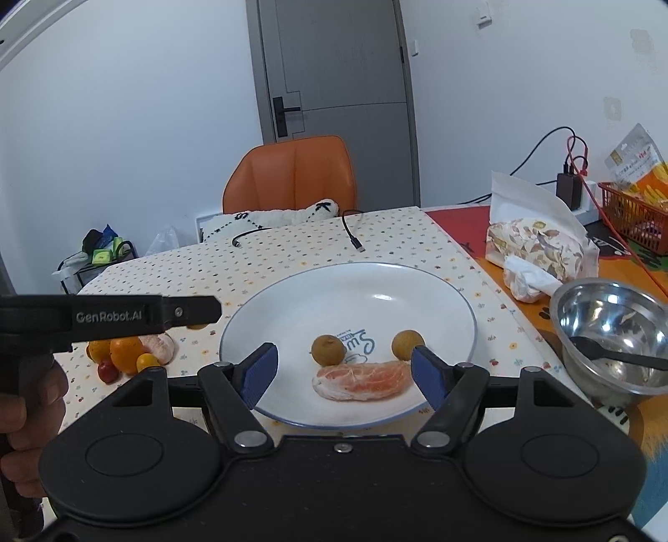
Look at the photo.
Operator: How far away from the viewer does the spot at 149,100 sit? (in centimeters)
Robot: Depth: 136.4 cm.
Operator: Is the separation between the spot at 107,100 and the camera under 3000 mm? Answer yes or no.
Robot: yes
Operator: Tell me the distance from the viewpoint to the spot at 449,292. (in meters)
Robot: Around 0.267 m.
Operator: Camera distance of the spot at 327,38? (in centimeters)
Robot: About 138.5 cm from the camera.
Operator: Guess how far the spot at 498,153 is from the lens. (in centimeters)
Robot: The depth is 97.9 cm.
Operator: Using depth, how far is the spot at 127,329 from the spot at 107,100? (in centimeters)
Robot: Looks like 212.7 cm.
